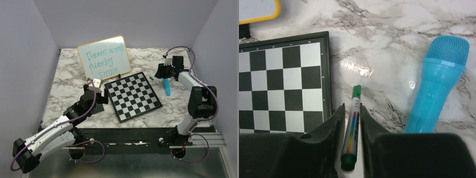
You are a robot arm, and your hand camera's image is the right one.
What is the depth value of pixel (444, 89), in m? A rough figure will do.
I'd estimate 0.17 m.
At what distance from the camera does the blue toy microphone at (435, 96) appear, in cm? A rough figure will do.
I'd estimate 17 cm.
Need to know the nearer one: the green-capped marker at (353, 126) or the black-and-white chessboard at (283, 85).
The nearer one is the green-capped marker.
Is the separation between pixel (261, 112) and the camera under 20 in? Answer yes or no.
yes
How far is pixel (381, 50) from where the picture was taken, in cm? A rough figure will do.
It's 22 cm away.
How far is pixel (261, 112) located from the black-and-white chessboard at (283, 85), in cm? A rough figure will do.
About 7 cm.
